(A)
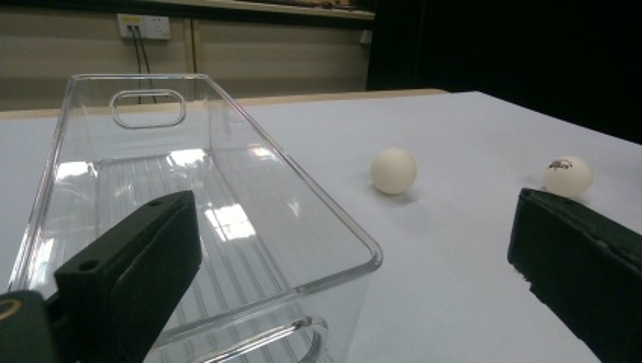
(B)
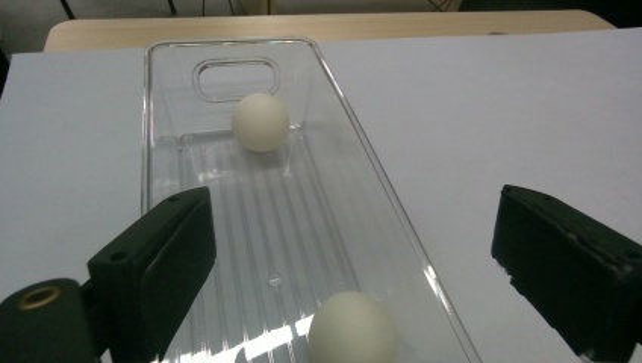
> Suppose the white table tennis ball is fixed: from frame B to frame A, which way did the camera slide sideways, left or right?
left
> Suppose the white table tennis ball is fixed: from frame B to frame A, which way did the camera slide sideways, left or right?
left
